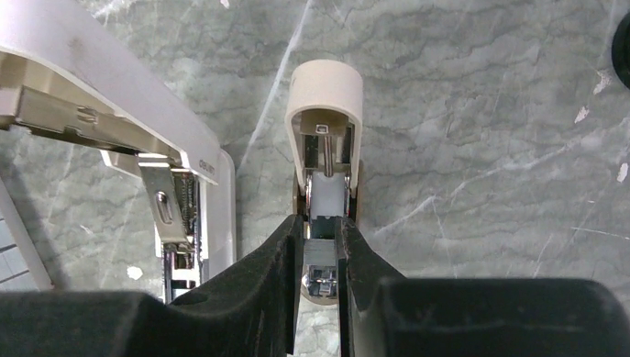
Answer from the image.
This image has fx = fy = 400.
Where along the depth axis is the point at 163,111, counting from the camera? 11.4 cm
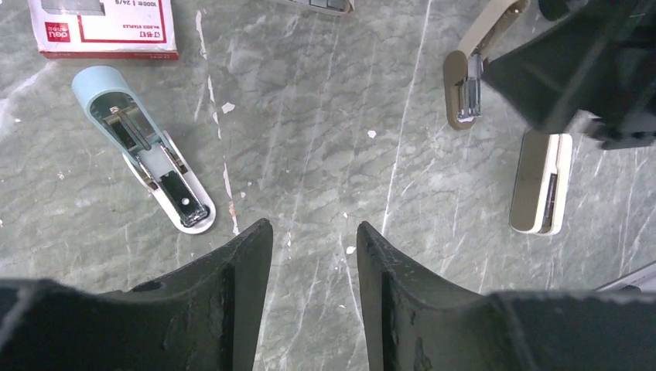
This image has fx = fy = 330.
Where along the depth axis is the point at 210,174, counting from the camera? 22.5 cm
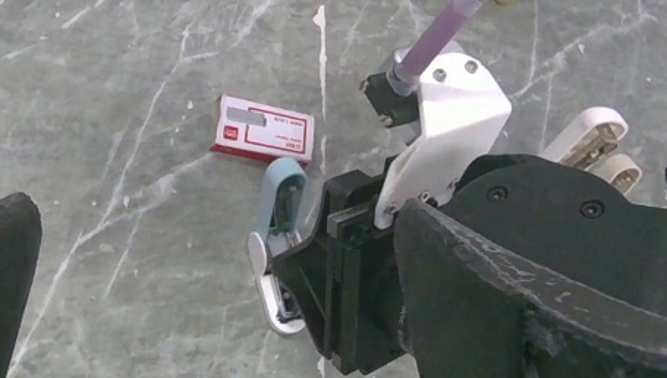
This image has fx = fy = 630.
Where along the depth axis is the point at 273,147, counting from the camera? 42.9 cm
